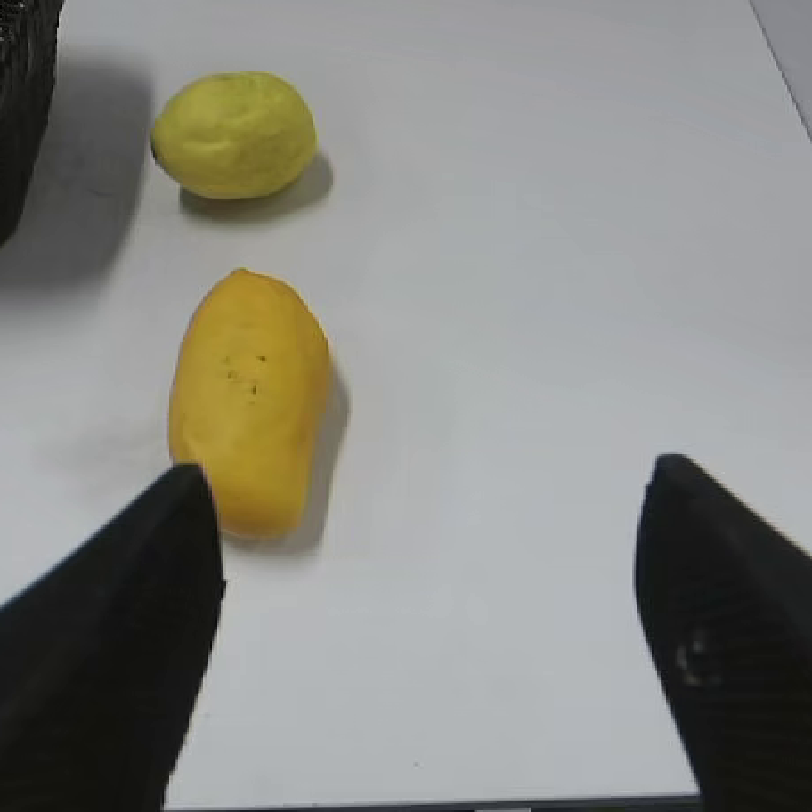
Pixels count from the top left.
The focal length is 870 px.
Q: Q: lateral offset of the mango at column 246, row 401 from the end effector's fingertips. Roughly is fine. Write numbers in words.
A: left: seven centimetres
Q: Tool tip moves 30 centimetres along its heading. Still short of the mango at column 246, row 401 afterwards? True or false?
A: false
